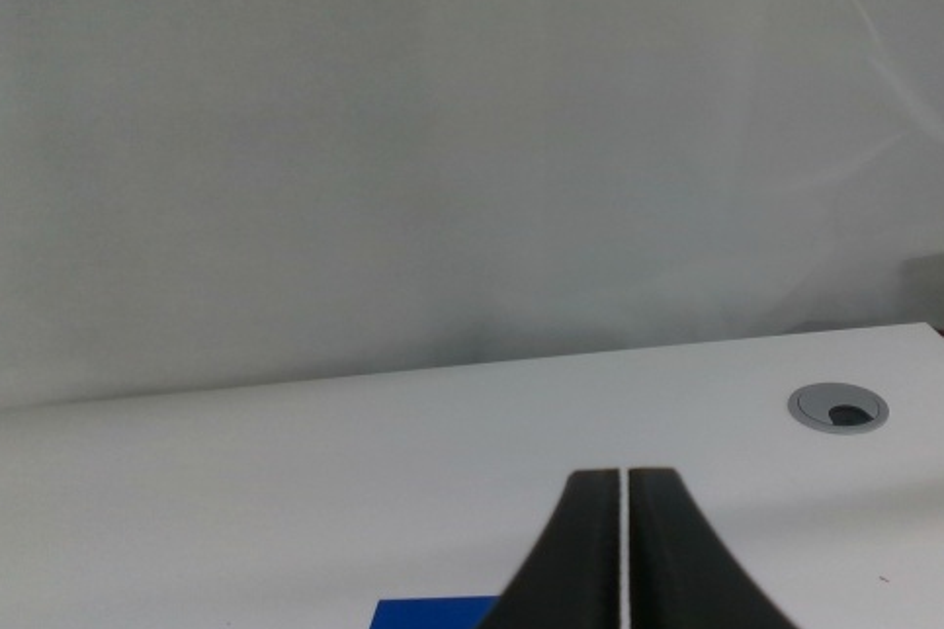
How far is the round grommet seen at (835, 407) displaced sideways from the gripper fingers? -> right by 13.8 cm
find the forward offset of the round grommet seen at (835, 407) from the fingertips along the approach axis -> approx. 37.5 cm
